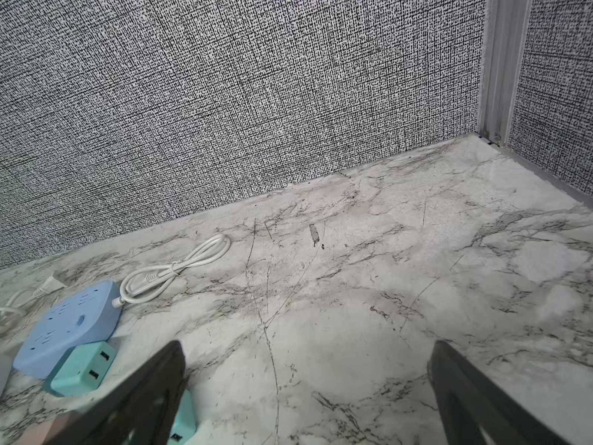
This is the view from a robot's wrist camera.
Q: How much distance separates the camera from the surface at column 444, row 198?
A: 31.4 cm
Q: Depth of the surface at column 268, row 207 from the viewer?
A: 44.3 cm
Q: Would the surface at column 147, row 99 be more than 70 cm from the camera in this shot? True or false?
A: False
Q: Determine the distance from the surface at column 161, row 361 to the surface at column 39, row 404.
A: 33.1 cm
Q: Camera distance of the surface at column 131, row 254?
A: 47.0 cm
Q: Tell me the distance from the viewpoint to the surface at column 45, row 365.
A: 30.3 cm
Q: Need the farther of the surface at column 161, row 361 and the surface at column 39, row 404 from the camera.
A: The surface at column 39, row 404
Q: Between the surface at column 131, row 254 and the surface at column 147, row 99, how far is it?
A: 26.1 cm
